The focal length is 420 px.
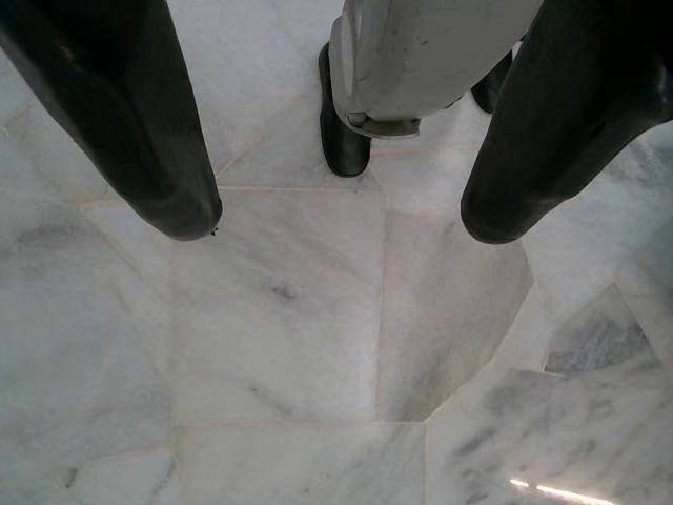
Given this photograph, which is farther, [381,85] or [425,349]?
[425,349]

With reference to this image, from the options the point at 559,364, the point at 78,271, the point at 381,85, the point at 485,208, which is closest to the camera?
the point at 485,208

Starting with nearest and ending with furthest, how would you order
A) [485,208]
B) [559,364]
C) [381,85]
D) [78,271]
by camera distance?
[485,208] → [381,85] → [78,271] → [559,364]

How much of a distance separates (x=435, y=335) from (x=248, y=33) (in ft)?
1.764

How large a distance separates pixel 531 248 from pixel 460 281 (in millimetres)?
132

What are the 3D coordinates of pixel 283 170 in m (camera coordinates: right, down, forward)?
(-0.083, -0.120, 0.616)

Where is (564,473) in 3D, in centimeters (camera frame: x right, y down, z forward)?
(39.7, 39.1, 72.7)

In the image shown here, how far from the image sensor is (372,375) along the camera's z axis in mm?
667

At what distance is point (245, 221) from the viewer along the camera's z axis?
0.620 meters

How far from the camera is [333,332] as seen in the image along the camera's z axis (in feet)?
2.142

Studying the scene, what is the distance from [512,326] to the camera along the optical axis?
686mm

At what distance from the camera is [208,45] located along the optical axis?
0.584 metres

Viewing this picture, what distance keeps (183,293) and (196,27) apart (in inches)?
15.03

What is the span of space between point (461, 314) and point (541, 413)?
23.4 cm

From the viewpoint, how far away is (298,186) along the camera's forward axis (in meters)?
0.621

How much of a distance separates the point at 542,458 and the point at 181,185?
0.833m

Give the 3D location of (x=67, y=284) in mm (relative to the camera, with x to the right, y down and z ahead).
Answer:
(-398, 48, 604)

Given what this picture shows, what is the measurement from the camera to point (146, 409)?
0.633 m

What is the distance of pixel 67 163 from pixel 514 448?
33.03 inches

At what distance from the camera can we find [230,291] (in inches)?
24.79

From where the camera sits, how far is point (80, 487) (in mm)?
634

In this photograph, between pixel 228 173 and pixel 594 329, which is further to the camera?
pixel 594 329
